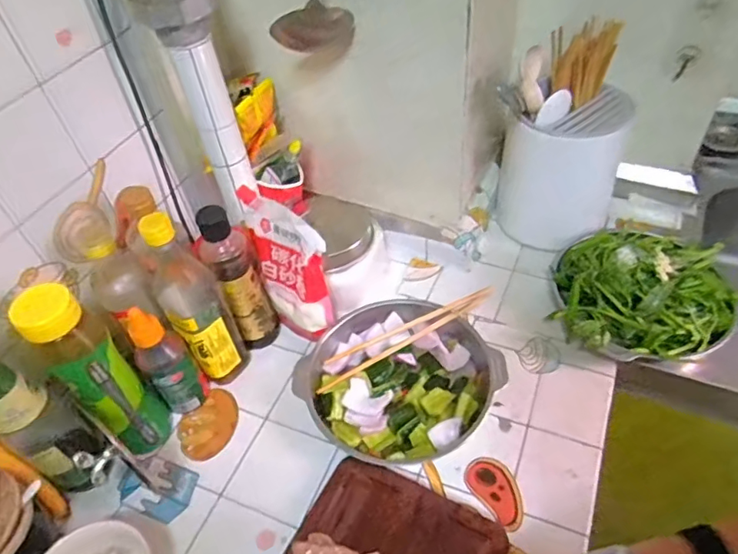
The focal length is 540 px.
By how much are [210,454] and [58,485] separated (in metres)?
0.158

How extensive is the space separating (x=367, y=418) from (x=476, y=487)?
0.142 metres

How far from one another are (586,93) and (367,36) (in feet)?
0.970

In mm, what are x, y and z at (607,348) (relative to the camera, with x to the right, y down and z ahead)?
(287, 85, 639)

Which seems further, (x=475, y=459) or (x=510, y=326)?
(x=510, y=326)

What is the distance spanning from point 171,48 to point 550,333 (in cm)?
56.9

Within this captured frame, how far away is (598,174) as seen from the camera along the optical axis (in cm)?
73.2

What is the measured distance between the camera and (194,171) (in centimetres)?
74.6

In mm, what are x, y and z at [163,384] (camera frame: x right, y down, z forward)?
(-235, 123, 623)

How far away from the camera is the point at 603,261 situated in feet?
2.209

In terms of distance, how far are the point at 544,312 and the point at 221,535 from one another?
19.21 inches

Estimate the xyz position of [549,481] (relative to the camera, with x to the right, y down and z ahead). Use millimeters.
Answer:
(196, 222, 581)

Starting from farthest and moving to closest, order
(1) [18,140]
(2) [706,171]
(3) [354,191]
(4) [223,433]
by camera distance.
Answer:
(2) [706,171]
(3) [354,191]
(4) [223,433]
(1) [18,140]

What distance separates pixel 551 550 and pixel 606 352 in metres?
0.237

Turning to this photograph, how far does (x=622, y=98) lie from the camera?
707mm

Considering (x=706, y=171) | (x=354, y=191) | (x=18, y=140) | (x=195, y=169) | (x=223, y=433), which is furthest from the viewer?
(x=706, y=171)

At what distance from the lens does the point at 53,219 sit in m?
0.581

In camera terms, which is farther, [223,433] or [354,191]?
[354,191]

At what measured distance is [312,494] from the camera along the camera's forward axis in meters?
0.583

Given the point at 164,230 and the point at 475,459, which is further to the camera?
the point at 475,459

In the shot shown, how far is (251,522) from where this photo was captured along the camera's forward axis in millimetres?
581

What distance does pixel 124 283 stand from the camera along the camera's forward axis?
613 mm

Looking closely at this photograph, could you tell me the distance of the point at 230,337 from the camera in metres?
0.655
